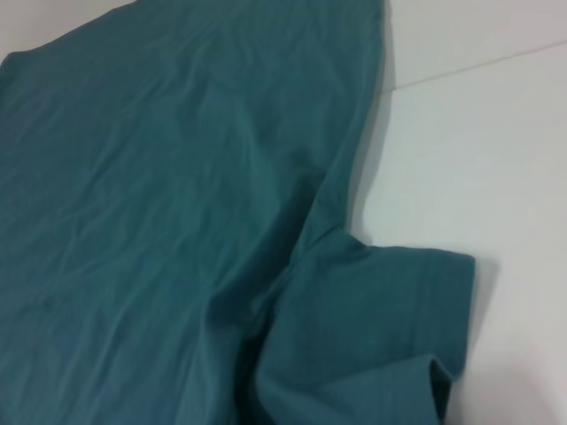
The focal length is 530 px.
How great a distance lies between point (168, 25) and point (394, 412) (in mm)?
512

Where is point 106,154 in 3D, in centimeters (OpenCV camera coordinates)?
(-16.0, -5.3, 47.6)

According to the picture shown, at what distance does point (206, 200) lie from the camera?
1.216 feet

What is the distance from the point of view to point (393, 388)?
222 millimetres

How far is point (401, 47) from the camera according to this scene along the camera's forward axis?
388mm

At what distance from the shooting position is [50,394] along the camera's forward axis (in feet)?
1.029

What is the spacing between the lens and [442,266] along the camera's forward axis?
26.0cm

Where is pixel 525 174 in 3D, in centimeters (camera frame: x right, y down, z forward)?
(12.0, -2.0, 27.5)

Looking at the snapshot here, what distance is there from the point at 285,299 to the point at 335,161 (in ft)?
0.326

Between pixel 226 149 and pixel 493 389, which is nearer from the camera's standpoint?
pixel 493 389

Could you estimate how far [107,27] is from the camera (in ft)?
2.234

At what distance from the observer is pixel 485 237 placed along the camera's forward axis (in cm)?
26.3

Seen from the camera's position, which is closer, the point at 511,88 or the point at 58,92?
the point at 511,88

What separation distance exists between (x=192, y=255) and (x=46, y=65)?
481 millimetres

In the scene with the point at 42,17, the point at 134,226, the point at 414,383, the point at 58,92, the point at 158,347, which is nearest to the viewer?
the point at 414,383

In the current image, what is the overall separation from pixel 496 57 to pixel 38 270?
1.154 ft

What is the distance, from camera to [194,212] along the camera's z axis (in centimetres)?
36.6

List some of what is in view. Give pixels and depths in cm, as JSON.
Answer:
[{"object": "sleeve", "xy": [389, 336], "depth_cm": 24.9}]
